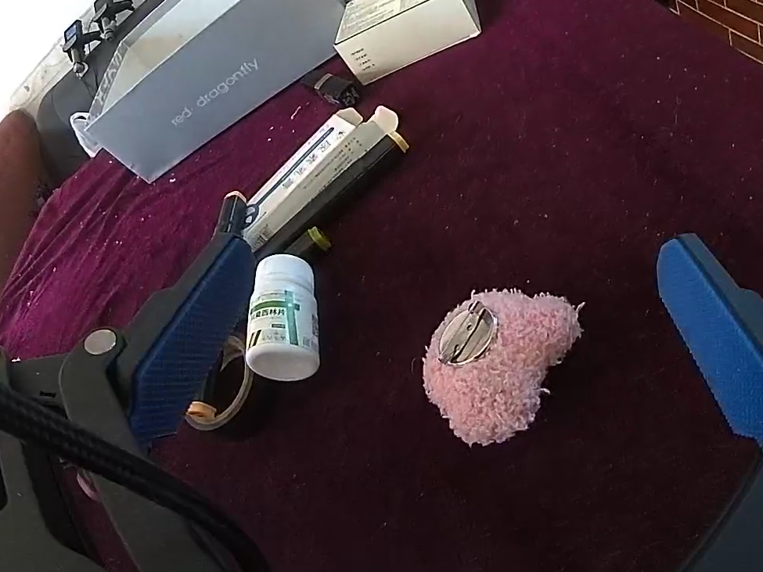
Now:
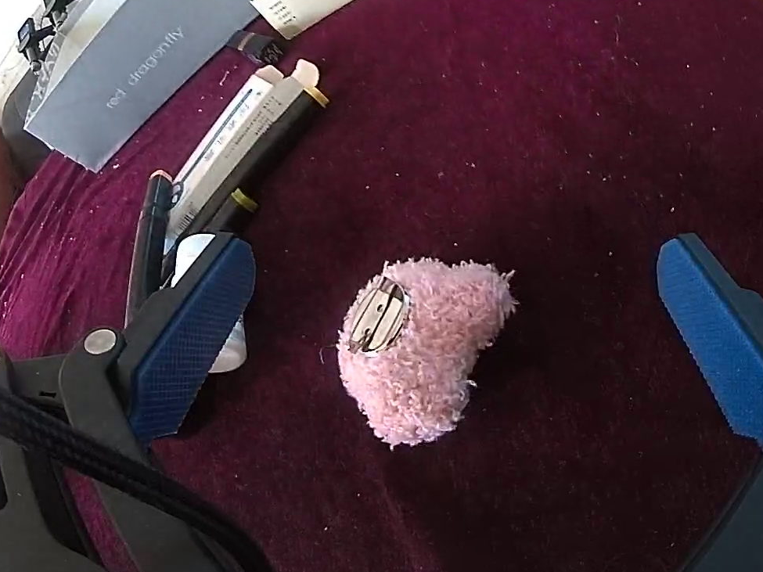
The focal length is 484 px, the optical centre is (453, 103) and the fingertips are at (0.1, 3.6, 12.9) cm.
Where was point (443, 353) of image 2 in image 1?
[524, 365]
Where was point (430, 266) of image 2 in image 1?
[514, 295]
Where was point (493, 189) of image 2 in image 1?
[562, 240]
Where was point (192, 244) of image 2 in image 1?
[273, 263]
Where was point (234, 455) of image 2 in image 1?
[293, 457]
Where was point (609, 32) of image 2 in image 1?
[668, 112]
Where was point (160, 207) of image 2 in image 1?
[235, 226]
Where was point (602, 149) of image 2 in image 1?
[657, 211]
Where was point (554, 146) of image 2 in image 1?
[616, 208]
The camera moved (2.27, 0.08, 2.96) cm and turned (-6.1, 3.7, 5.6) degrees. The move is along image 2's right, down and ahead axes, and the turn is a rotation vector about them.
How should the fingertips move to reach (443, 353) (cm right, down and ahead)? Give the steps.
In image 1: (524, 365)
Lens distortion: too large to triangulate
Estimated depth ≈ 11.4 cm
Right of the camera ≈ -0.3 cm
Down from the camera ≈ 6.5 cm
Offset = (right, down, depth) - fingertips = (-0.3, 6.5, 11.4) - (0.1, 3.6, 12.9) = (-0.4, 2.9, -1.5) cm
Between the fingers? no
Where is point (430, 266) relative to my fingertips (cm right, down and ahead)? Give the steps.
In image 1: (514, 295)
Lens distortion: too large to triangulate
Estimated depth ≈ 13.4 cm
Right of the camera ≈ -0.7 cm
Down from the camera ≈ 4.7 cm
Offset = (right, down, depth) - fingertips = (-0.7, 4.7, 13.4) - (0.1, 3.6, 12.9) = (-0.8, 1.1, 0.5) cm
Between the fingers? maybe
